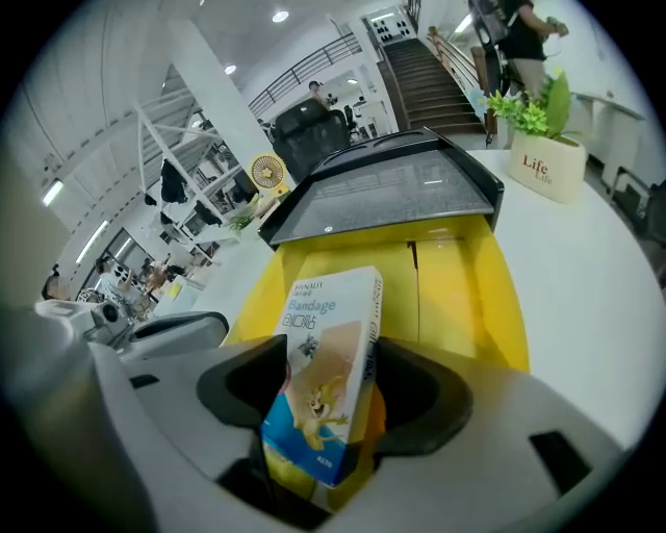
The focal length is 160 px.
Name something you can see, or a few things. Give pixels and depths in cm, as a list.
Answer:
- open box [451,287]: 10.7 cm

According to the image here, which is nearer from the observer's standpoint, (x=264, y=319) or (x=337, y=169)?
(x=264, y=319)

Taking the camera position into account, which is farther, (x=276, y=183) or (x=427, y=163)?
(x=276, y=183)

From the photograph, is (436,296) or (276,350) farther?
(436,296)

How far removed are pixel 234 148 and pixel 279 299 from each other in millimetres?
1492

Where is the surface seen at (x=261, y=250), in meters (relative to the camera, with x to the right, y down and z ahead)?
(-0.146, -0.026, 0.319)

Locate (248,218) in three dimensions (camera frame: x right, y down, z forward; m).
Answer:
(-0.190, -0.103, 0.333)

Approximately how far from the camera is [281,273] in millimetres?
173

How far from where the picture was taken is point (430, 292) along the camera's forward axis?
0.114m

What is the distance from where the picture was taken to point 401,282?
13.2 centimetres

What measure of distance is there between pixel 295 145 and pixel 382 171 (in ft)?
3.361

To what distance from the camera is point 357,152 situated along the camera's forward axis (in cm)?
22.5

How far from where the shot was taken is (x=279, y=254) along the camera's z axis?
171 millimetres

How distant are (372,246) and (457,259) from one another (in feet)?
0.283

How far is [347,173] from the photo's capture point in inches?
8.38

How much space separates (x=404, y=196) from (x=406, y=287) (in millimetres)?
79

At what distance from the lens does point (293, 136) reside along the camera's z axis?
2.809 feet

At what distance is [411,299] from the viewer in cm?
11.9
